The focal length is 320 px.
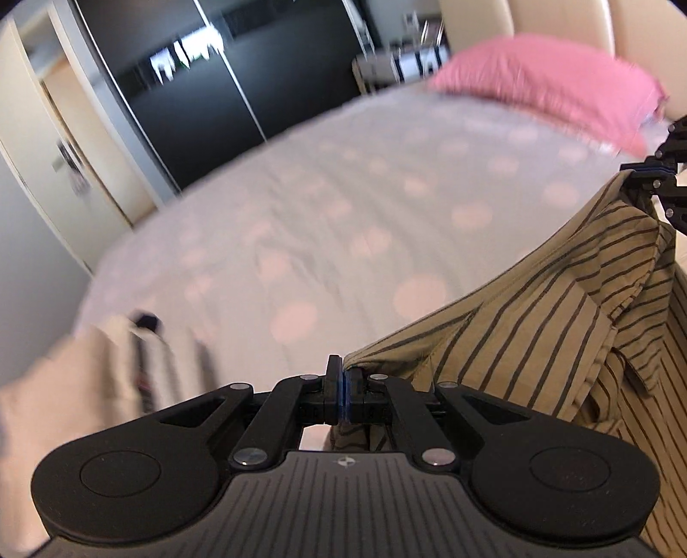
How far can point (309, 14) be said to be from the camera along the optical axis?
1.418 m

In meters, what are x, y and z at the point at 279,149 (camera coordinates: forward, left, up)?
(0.992, 0.240, 0.459)

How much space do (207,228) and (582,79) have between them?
3.313 feet

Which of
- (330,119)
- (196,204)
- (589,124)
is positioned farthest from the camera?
(330,119)

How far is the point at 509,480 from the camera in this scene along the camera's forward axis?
0.049 meters

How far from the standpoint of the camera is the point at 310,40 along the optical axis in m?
1.513

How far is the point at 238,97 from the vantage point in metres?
1.569

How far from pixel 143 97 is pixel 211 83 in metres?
0.424

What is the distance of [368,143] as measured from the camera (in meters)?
0.785

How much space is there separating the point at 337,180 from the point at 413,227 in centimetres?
27.0

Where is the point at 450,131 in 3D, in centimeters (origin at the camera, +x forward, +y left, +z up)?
(70.8, -24.2, 38.4)

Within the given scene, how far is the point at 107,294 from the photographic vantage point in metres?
0.730

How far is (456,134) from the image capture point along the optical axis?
0.686m

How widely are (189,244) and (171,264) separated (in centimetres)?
7.0

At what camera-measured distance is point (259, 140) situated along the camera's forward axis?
69.11 inches

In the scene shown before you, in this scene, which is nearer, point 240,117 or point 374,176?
point 374,176

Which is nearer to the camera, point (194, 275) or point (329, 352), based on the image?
point (329, 352)

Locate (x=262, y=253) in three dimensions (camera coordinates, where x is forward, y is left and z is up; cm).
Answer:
(56.9, 16.0, 6.1)

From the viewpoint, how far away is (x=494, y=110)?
74.0cm

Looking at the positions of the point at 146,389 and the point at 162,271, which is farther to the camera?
the point at 162,271

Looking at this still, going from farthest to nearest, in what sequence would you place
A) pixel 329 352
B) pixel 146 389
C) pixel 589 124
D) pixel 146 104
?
pixel 146 104 > pixel 589 124 > pixel 329 352 > pixel 146 389

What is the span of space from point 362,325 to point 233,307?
22.3cm

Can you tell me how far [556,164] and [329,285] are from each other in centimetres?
48.5
